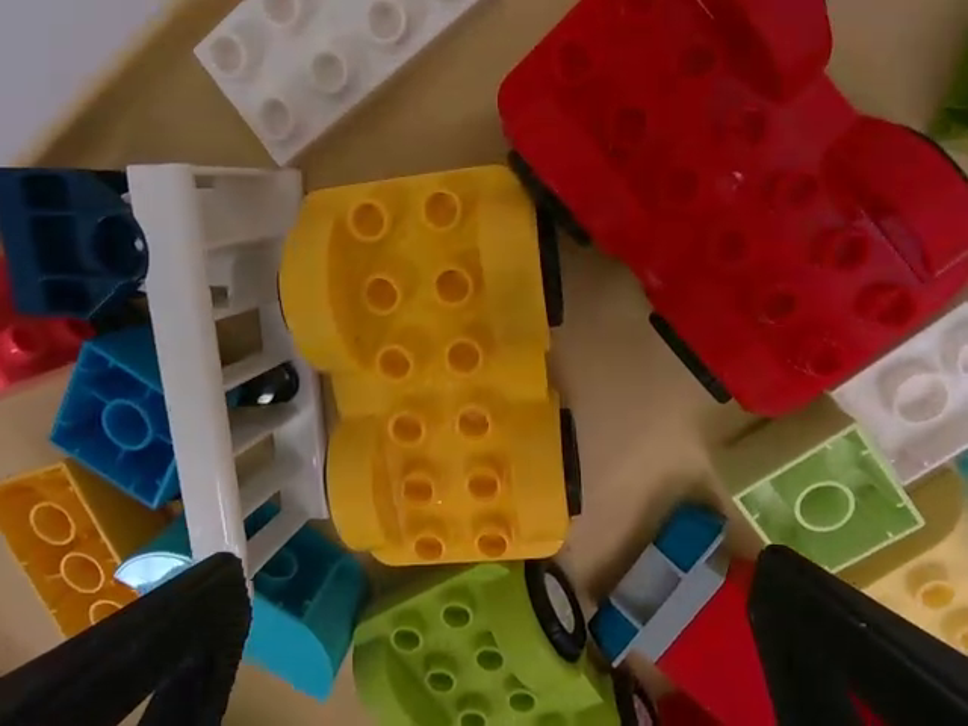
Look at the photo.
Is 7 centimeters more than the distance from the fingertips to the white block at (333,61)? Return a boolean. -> false
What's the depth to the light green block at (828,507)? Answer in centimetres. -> about 13.7 centimeters
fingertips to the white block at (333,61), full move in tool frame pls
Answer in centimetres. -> left: 3.9 centimeters, then up: 7.7 centimeters, then forward: 8.5 centimeters
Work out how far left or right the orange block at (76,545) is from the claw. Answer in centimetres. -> left: 12.0 centimeters
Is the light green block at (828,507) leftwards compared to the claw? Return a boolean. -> false
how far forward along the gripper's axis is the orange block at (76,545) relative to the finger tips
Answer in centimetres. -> about 5.7 centimeters
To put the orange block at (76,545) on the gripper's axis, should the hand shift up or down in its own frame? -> down
